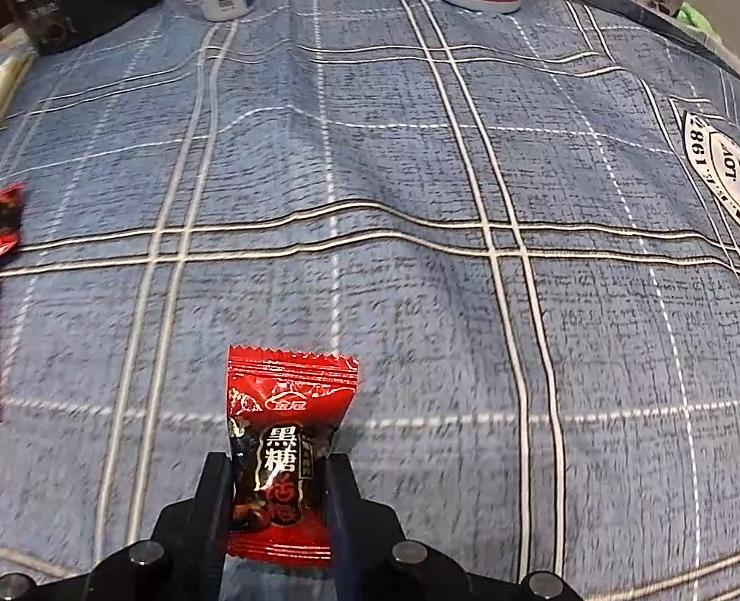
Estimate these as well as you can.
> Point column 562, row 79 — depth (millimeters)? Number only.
256
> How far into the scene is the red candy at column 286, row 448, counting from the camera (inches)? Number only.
4.2
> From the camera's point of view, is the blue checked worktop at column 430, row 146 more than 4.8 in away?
Yes.
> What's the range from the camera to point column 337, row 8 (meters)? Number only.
0.301
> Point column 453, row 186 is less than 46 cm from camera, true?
Yes.
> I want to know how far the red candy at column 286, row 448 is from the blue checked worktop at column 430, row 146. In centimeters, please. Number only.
16.7
